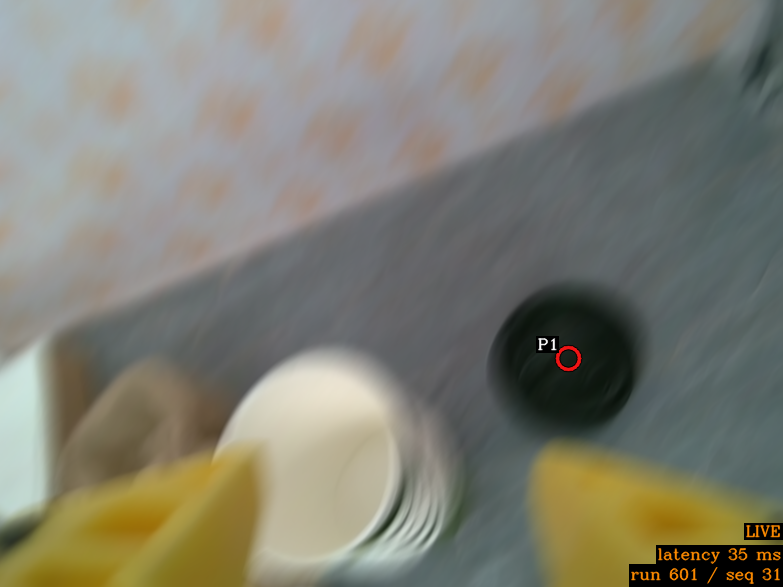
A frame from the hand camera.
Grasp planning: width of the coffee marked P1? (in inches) 3.5
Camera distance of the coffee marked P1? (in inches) 12.9
